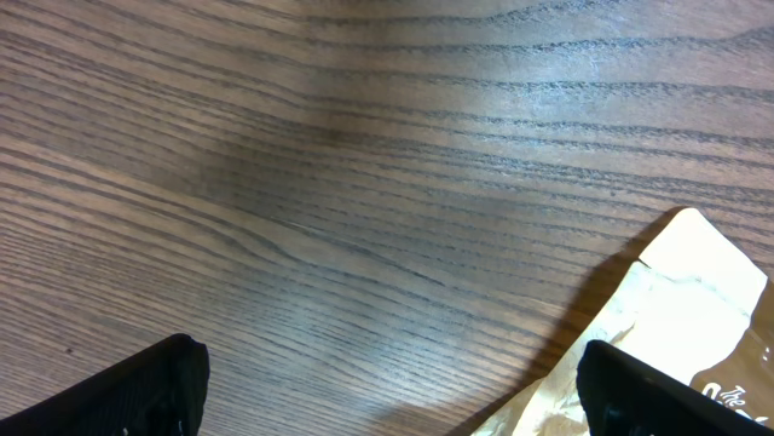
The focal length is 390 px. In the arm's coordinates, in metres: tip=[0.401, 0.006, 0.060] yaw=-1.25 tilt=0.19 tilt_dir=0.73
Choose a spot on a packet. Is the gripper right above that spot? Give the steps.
Packet: at (675, 315)
Going straight down, the gripper lands at: (399, 257)
Gap right in the image ≈ 0.111 m
Gap up in the image ≈ -0.020 m
Image right, in the arm's axes = (cos(yaw), sin(yaw)) = (cos(-1.25), sin(-1.25)) = (0.315, -0.949)
Image up, in the arm's axes = (-sin(yaw), cos(yaw)) = (0.949, 0.315)
Move = gap right × image right + gap up × image up = 0.111 × (0.315, -0.949) + (-0.020) × (0.949, 0.315) = (0.016, -0.112) m
Goal = tip + move = (0.401, 0.006) + (0.016, -0.112) = (0.417, -0.106) m
Length of the move = √(0.016² + (-0.112)²) = 0.113 m
Lined up (within 0.02 m)? 0.113 ≥ 0.02, so no
